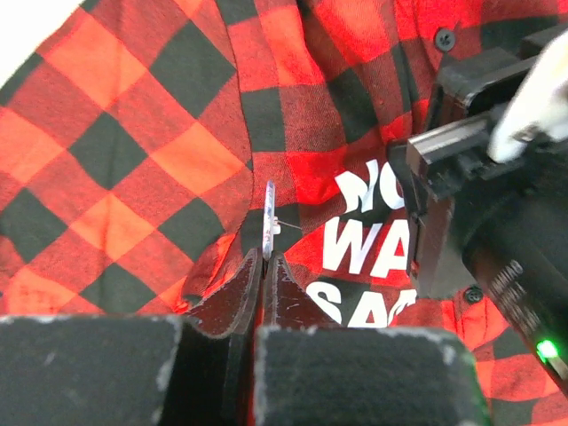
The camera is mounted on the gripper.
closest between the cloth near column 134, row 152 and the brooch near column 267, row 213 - the brooch
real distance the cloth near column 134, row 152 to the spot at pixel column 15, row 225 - 99 millimetres
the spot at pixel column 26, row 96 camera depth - 202 millimetres
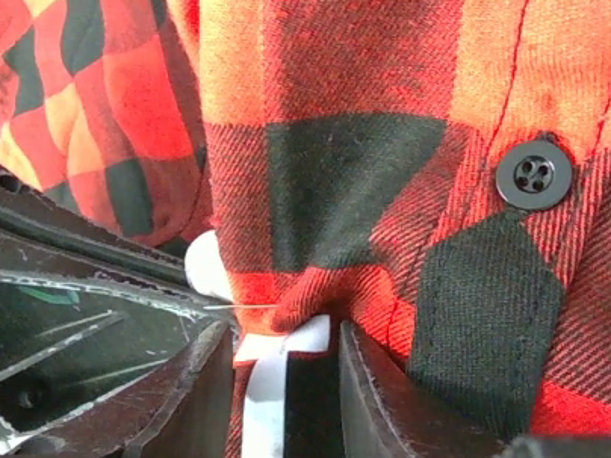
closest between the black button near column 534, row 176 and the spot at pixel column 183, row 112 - the black button near column 534, row 176
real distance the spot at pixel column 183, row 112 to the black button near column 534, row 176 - 118 millimetres
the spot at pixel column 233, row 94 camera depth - 129 millimetres
